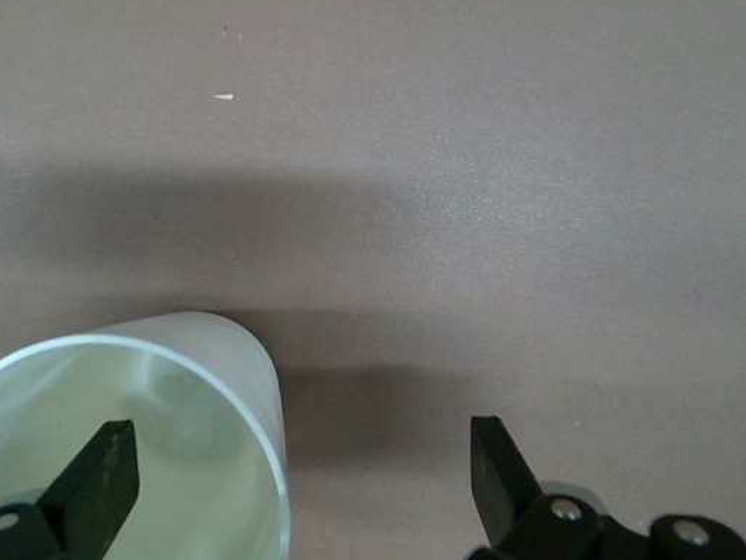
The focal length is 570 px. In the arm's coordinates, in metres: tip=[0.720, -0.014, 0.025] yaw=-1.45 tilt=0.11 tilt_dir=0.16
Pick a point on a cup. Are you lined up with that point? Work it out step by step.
Cup: pixel (160, 424)
Where the gripper would land: (303, 428)
Gap right in the picture ≈ -0.050 m
Gap up in the picture ≈ -0.008 m
Picture right, in the arm's axes = (cos(yaw), sin(yaw)) = (cos(-1.45), sin(-1.45)) = (0.121, -0.993)
Picture up, in the arm's axes = (-sin(yaw), cos(yaw)) = (0.993, 0.121)
Move = gap right · picture right + gap up · picture up = -0.050 · (0.121, -0.993) + (-0.008) · (0.993, 0.121) = (-0.014, 0.049) m
New position = tip + move = (0.720, -0.014) + (-0.014, 0.049) = (0.706, 0.035) m
Distance to move = √((-0.014)² + 0.049²) = 0.051 m
Lined up (within 0.02 m)? 0.051 ≥ 0.02, so no
